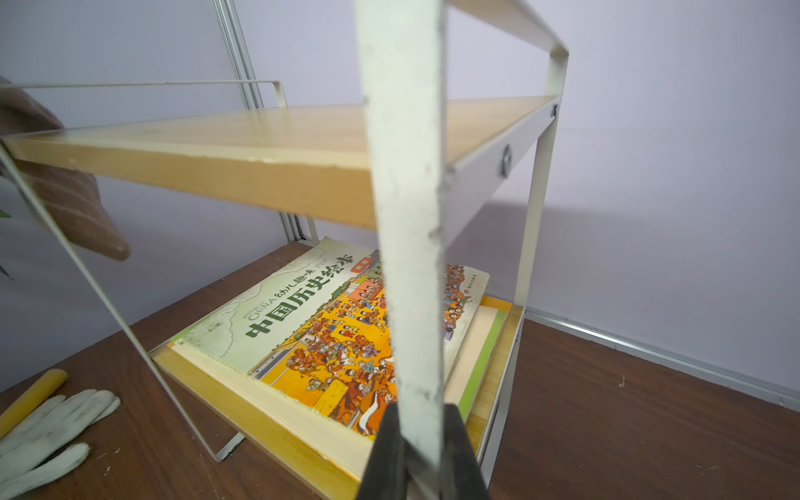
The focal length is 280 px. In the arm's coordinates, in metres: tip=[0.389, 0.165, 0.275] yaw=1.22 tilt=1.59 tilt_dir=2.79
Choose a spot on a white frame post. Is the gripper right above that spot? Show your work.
White frame post: pixel (402, 216)
Spot straight below the gripper: below the image
Error right in the image ≈ 0.005 m
Error up in the image ≈ -0.019 m, after correcting for the viewing angle (in raw pixels, the point is above the landing spot)
Image right, in the arm's axes = (cos(yaw), sin(yaw)) = (cos(1.22), sin(1.22)) = (0.344, 0.939)
Image up, in the arm's axes = (-sin(yaw), cos(yaw)) = (-0.939, 0.344)
Move = error right × image right + error up × image up = 0.005 × (0.344, 0.939) + (-0.019) × (-0.939, 0.344) = (0.020, -0.002) m
New position = tip + move = (0.389, 0.165) + (0.020, -0.002) = (0.409, 0.163) m
Length of the move = √(0.020² + (-0.002)²) = 0.02010 m
Lined up (within 0.02 m)? 0.02010 ≥ 0.02, so no
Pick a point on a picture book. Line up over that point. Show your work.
Picture book: pixel (324, 328)
Spot straight below the gripper: below the image
Error right in the image ≈ -0.080 m
Error up in the image ≈ 0.138 m
Image right, in the arm's axes = (cos(yaw), sin(yaw)) = (cos(1.22), sin(1.22)) = (0.344, 0.939)
Image up, in the arm's axes = (-sin(yaw), cos(yaw)) = (-0.939, 0.344)
Move = error right × image right + error up × image up = -0.080 × (0.344, 0.939) + 0.138 × (-0.939, 0.344) = (-0.157, -0.028) m
New position = tip + move = (0.389, 0.165) + (-0.157, -0.028) = (0.232, 0.137) m
Length of the move = √((-0.157)² + (-0.028)²) = 0.159 m
Lined up before the move (within 0.02 m)? 0.159 ≥ 0.02, so no
